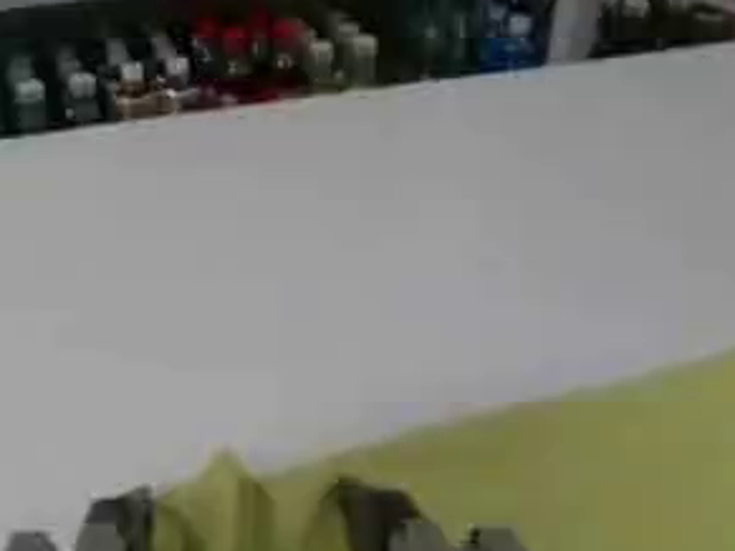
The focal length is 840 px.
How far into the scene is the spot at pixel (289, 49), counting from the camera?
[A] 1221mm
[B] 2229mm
[A]
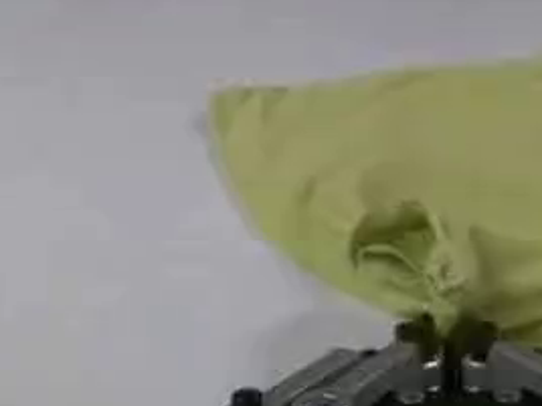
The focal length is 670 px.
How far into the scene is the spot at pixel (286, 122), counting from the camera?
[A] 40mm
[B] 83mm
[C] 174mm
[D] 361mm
[D]
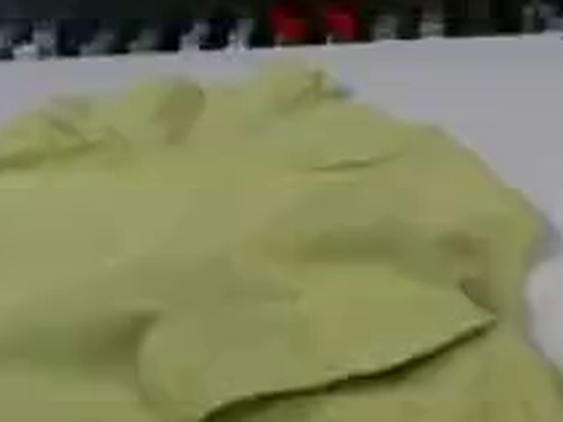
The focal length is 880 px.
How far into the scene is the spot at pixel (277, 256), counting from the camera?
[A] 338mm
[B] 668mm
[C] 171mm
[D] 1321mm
[A]
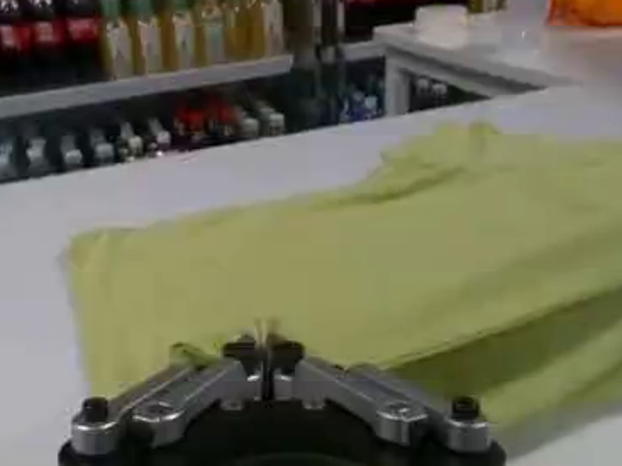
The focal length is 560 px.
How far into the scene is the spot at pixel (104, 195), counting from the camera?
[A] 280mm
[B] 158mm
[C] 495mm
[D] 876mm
[C]
